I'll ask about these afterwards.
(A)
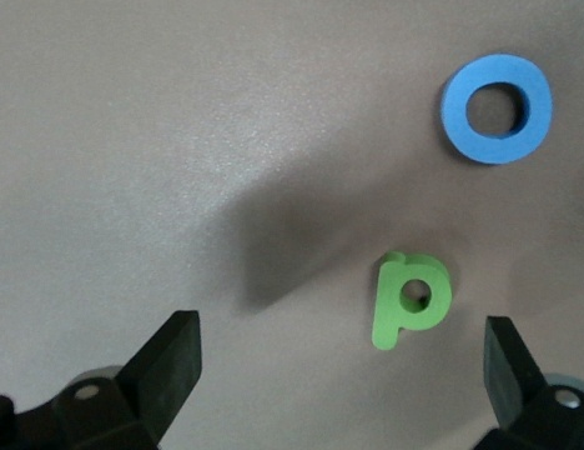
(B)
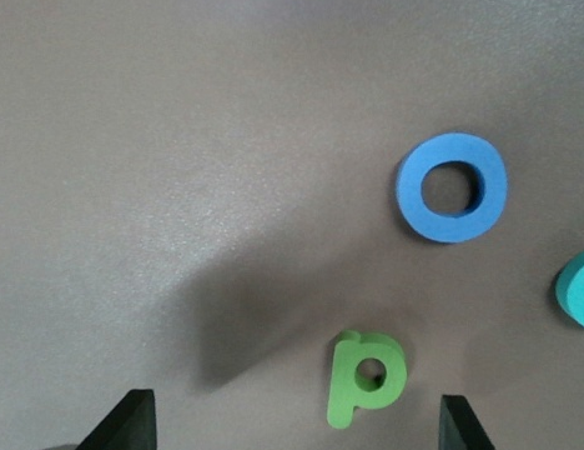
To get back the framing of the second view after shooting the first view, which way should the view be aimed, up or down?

up

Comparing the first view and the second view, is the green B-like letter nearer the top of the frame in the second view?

no

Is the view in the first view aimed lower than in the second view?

yes

